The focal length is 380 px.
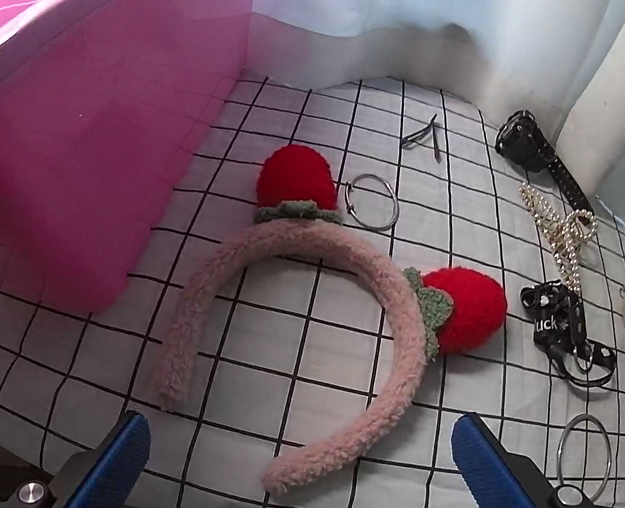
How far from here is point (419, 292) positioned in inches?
8.25

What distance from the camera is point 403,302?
20.9 cm

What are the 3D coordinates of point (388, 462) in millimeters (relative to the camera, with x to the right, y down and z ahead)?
(44, 115, 184)

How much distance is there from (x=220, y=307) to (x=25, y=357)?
139 millimetres

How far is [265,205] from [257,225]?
0.068 feet

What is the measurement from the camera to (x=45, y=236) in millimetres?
130

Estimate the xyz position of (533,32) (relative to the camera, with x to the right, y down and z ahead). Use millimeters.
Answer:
(200, -212, 256)

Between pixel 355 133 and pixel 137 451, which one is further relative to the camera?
pixel 355 133

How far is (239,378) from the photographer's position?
0.200 metres

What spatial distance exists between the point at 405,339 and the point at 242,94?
10.53 inches

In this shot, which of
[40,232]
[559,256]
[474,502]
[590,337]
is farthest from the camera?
[559,256]

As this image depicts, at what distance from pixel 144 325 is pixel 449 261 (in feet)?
0.694

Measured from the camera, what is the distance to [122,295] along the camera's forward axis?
0.216 metres

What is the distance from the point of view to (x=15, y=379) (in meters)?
0.174

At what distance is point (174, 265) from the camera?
0.232 metres

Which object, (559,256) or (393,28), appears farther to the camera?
(393,28)

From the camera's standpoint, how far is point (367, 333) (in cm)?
22.4

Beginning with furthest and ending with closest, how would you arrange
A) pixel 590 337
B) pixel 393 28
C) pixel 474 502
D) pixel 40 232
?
1. pixel 393 28
2. pixel 590 337
3. pixel 474 502
4. pixel 40 232

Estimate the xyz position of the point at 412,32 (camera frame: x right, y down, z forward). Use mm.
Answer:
(104, -237, 336)

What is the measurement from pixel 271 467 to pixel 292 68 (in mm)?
333

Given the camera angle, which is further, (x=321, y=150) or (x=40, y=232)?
(x=321, y=150)

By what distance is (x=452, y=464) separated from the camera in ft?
0.612

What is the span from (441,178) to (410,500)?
24.9cm
